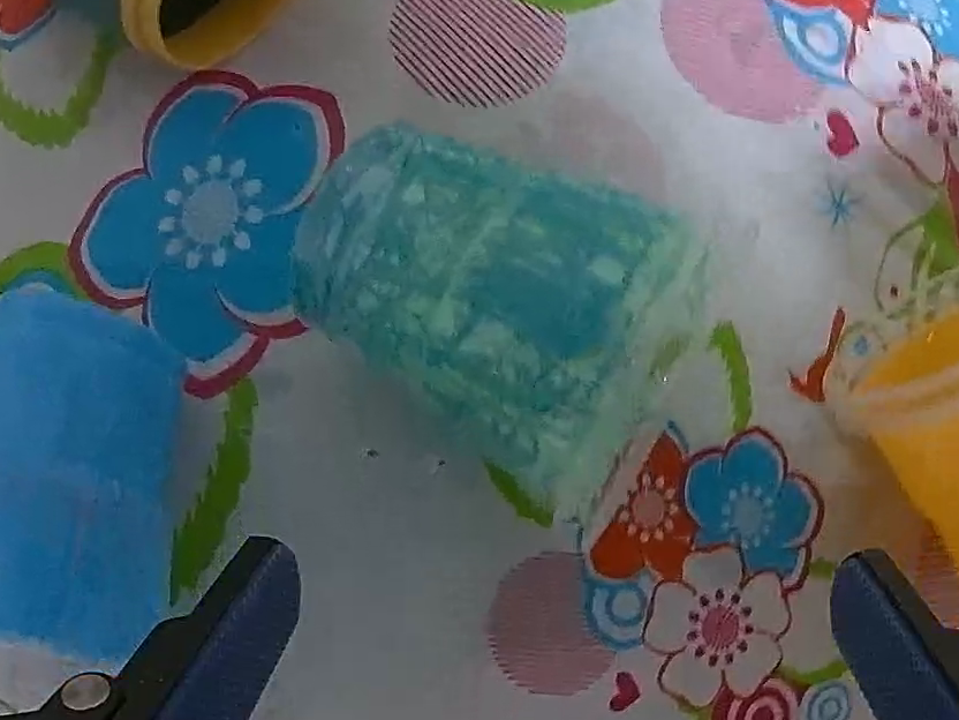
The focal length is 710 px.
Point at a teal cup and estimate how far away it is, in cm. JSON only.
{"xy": [491, 307], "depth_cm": 12.1}
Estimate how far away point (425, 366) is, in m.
0.130
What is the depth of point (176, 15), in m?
0.183
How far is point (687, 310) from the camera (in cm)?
11.6
